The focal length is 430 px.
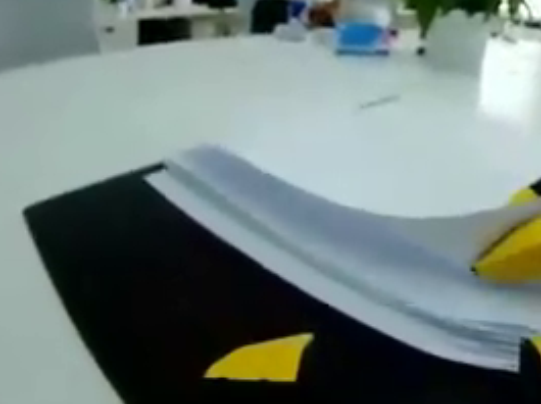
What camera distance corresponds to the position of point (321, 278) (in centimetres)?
22.3

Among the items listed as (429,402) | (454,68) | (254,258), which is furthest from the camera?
(454,68)

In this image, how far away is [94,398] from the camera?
0.155 m

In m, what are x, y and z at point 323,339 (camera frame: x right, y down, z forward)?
(0.020, 0.060, 0.183)

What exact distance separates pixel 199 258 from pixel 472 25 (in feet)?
2.540

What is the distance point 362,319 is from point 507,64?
101.2cm

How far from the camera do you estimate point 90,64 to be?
87.0 centimetres

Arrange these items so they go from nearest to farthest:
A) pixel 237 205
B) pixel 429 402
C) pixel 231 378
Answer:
pixel 231 378
pixel 429 402
pixel 237 205

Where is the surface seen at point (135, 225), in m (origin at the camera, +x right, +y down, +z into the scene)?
(-0.090, 0.016, 0.276)

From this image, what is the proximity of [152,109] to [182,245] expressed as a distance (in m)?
0.316

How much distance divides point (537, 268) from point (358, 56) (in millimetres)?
826

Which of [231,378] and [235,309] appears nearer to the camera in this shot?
[231,378]

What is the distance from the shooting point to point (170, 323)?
196 millimetres

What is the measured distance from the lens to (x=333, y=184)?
322 mm

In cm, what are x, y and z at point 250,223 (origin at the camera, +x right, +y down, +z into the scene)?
(-1.3, 1.3, 27.5)

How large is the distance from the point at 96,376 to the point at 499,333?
17.9 centimetres

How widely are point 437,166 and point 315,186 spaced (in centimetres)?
11.4

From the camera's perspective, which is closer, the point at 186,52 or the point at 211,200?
the point at 211,200

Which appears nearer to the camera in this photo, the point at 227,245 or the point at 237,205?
the point at 227,245

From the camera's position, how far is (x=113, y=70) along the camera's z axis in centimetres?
78.4

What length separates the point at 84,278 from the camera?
225mm

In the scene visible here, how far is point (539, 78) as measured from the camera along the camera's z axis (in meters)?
0.794

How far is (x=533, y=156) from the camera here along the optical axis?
14.47 inches
